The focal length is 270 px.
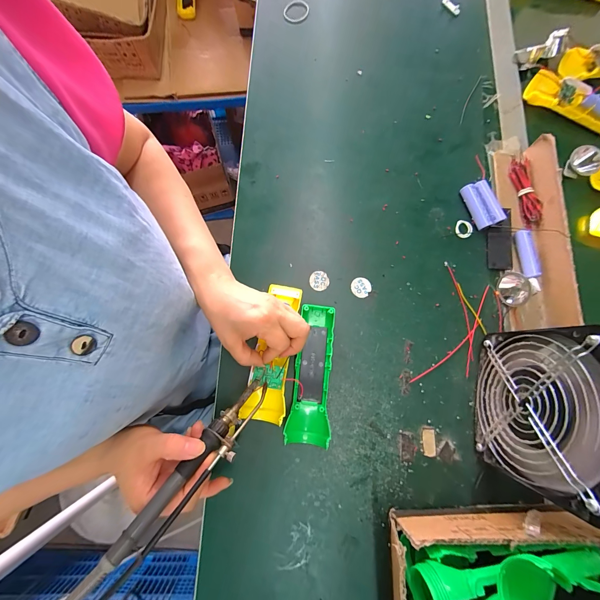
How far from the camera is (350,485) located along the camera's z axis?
0.320 m

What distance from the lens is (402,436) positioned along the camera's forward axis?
33.2cm

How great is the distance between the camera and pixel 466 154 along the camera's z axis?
412mm

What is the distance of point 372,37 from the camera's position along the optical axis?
0.468 metres

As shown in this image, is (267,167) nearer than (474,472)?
No

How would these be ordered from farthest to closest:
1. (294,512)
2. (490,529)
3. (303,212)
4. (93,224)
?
1. (303,212)
2. (294,512)
3. (490,529)
4. (93,224)

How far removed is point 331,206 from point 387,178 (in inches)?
3.73

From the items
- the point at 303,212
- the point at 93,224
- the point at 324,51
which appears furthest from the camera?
the point at 324,51

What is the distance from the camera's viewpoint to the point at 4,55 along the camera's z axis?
0.148m

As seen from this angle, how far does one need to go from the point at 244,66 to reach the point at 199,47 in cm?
12.3

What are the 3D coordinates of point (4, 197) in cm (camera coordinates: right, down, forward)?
(-15.7, -5.5, 14.6)

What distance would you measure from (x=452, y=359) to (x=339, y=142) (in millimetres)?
350

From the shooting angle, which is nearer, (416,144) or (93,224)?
(93,224)

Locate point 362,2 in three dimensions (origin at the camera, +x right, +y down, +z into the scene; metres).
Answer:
(0.109, -0.513, 0.472)

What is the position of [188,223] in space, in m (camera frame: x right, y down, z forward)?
(-0.124, -0.085, 0.305)

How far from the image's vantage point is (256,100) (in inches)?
16.59

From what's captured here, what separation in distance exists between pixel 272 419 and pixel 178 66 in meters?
0.818

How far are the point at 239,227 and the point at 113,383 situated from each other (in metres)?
0.243

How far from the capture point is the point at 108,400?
0.691 ft

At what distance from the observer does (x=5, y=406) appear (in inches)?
6.55

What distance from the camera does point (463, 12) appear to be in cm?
46.7

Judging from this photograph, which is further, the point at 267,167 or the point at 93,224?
the point at 267,167

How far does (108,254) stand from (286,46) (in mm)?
470
